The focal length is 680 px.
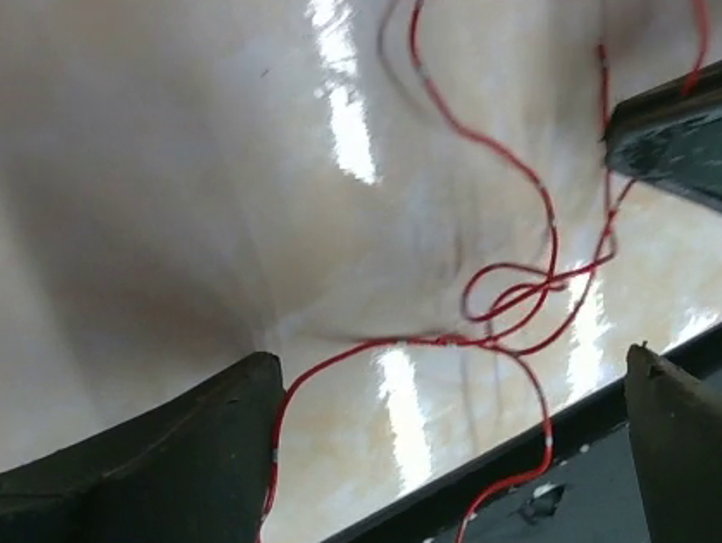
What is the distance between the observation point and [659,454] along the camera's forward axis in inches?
4.58

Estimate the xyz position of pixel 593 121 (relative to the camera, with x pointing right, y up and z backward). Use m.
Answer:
(0.062, 0.040, -0.174)

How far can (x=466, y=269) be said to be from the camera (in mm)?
174

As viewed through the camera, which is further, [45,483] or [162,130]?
[162,130]

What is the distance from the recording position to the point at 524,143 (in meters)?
0.17

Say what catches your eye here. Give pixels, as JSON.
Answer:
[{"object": "cables", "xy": [510, 285]}]

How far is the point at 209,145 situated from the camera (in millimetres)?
135

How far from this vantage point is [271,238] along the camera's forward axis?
0.484ft

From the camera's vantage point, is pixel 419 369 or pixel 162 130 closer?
pixel 162 130

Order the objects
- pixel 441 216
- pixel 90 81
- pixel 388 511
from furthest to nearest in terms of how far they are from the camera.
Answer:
pixel 388 511 > pixel 441 216 > pixel 90 81

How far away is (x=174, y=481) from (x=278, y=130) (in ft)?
0.24

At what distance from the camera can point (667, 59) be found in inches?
6.99

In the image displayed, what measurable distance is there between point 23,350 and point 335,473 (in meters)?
0.08

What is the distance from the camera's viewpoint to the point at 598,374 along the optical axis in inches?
8.48

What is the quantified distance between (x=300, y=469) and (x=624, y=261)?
11.4cm

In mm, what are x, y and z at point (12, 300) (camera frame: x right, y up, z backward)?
(-63, -5, -130)

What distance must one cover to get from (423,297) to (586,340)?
0.07 m

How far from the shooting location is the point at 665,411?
113 mm
